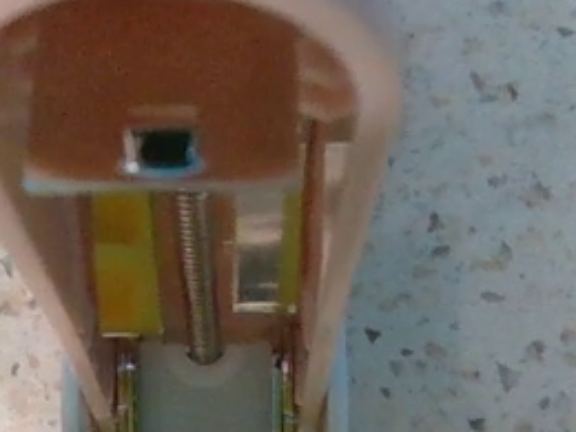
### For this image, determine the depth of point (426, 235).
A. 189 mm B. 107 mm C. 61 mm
B. 107 mm

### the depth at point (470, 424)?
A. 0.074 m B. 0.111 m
B. 0.111 m

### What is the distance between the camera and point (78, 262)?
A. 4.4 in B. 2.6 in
B. 2.6 in

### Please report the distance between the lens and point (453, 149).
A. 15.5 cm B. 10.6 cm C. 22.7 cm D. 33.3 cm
B. 10.6 cm

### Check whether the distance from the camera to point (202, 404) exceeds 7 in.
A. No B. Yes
A. No

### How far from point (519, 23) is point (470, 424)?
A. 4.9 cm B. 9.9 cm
A. 4.9 cm

